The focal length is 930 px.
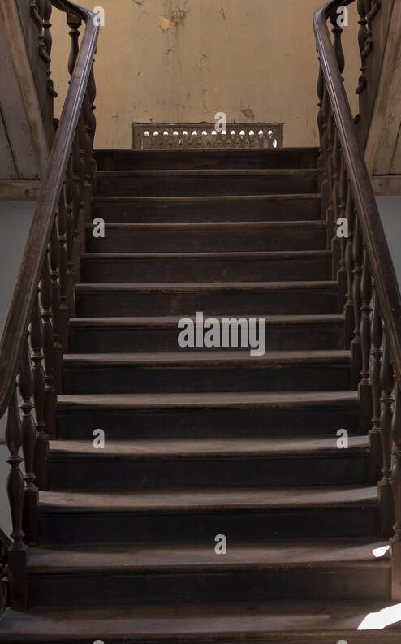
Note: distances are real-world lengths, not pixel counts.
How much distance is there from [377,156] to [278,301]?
3.32ft

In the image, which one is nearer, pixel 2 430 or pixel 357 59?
pixel 2 430

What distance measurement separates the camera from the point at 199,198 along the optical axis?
4966 mm

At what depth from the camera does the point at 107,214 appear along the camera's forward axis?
16.4 ft

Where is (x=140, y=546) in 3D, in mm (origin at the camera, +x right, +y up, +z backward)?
(-217, -815, -3336)

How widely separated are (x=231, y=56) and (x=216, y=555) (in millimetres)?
4768

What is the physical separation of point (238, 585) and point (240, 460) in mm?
593

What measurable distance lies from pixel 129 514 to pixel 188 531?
23cm

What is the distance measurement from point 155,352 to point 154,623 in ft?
5.19

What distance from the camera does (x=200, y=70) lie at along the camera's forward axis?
7.05m

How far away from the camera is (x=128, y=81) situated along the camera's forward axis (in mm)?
7063

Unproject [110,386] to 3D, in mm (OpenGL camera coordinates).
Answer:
(-393, -282, -4055)

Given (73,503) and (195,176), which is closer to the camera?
(73,503)

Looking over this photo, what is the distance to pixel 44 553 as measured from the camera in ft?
10.6

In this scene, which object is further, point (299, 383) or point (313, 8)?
point (313, 8)

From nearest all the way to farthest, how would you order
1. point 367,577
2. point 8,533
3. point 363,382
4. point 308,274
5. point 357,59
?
point 367,577
point 363,382
point 308,274
point 8,533
point 357,59

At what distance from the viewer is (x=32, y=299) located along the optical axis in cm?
328

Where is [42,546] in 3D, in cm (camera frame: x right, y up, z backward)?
(-58, -82, -335)

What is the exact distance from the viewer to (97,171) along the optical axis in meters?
5.22

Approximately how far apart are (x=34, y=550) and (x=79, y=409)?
2.23 feet

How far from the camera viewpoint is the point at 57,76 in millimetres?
6894

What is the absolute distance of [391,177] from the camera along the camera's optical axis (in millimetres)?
4980

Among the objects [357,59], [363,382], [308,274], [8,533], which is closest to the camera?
[363,382]
